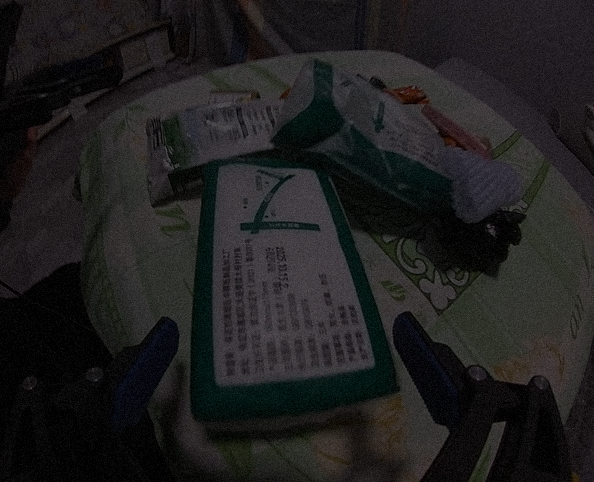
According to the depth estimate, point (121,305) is 15 centimeters from the camera.
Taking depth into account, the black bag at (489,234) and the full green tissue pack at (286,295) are 18 centimeters apart.
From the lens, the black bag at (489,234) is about 18 centimeters away.
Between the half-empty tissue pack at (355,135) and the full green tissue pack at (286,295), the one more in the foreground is the full green tissue pack.
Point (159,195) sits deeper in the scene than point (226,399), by 11 centimeters.
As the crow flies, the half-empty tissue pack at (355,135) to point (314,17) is 154 centimeters.
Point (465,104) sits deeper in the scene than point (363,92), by 23 centimeters.
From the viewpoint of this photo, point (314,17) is 112 centimeters away.
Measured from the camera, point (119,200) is 21 centimeters away.
